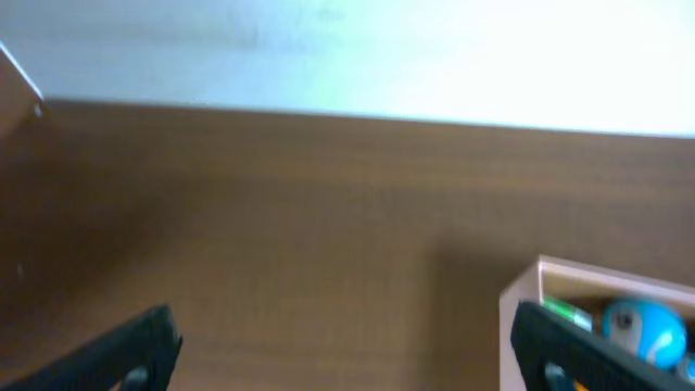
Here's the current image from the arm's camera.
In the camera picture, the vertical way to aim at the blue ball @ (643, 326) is down.
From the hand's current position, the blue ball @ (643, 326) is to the right.
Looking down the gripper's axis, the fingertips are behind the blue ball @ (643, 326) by 157 millimeters.
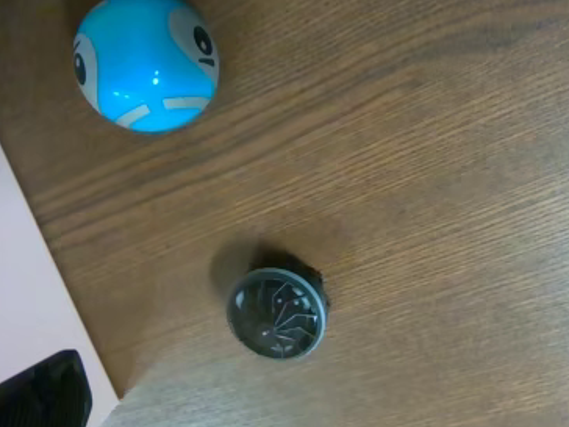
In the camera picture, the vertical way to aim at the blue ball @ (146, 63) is up.
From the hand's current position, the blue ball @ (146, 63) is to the left.
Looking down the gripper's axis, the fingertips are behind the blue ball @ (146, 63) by 131 millimeters.
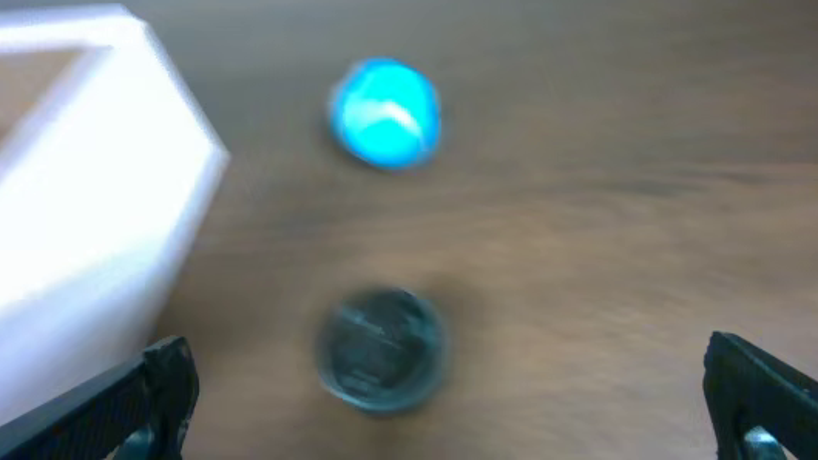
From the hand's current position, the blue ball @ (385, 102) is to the left.
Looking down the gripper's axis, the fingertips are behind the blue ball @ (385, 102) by 189 millimeters.
